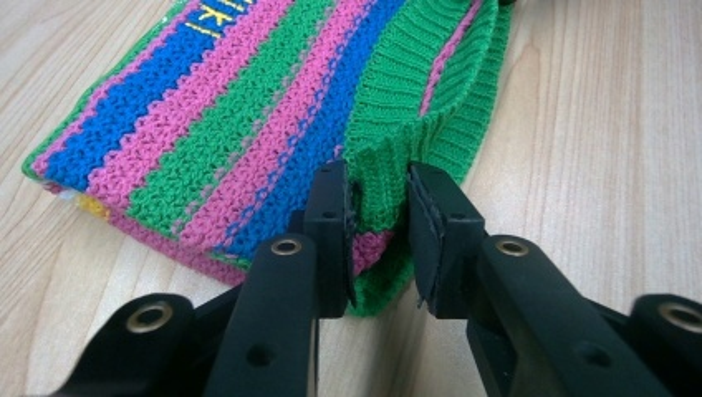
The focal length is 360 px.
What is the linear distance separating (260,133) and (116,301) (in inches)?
2.73

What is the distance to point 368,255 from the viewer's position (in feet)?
0.30

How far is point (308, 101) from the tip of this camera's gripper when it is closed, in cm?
4.3

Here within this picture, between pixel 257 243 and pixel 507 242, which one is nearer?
pixel 507 242

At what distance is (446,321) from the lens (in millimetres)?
99

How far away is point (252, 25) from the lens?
13.2 cm

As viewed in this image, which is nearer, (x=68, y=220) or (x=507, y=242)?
(x=507, y=242)

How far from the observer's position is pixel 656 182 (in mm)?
111

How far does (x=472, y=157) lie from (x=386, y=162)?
34 millimetres

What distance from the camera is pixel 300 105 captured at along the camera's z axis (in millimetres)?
120

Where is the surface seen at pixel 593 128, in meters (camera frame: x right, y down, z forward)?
(0.083, -0.024, 0.122)

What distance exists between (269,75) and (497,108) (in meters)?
0.08

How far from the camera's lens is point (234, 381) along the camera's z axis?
45 millimetres

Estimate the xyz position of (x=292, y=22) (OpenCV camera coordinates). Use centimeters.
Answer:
(-2.2, -6.7, 13.5)

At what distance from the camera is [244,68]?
0.405 ft

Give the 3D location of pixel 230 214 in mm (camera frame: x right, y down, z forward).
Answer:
(-34, 4, 102)

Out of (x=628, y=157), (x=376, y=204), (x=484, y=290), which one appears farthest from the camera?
(x=628, y=157)

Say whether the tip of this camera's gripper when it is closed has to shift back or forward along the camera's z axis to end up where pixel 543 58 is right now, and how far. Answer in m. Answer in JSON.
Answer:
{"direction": "forward", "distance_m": 0.027}

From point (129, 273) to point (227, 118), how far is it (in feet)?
0.19

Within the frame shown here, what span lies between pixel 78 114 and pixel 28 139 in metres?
0.06

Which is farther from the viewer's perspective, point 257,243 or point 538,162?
point 538,162

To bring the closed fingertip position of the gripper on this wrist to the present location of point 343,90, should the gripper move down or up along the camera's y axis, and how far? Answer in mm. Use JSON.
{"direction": "up", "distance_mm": 39}

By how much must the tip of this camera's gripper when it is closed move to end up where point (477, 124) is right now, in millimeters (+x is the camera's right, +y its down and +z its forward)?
(32, -26, 7)

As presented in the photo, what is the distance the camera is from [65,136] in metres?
0.10

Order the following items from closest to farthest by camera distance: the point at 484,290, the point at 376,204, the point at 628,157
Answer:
the point at 484,290 < the point at 376,204 < the point at 628,157

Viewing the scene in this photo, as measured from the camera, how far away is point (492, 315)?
0.219 ft
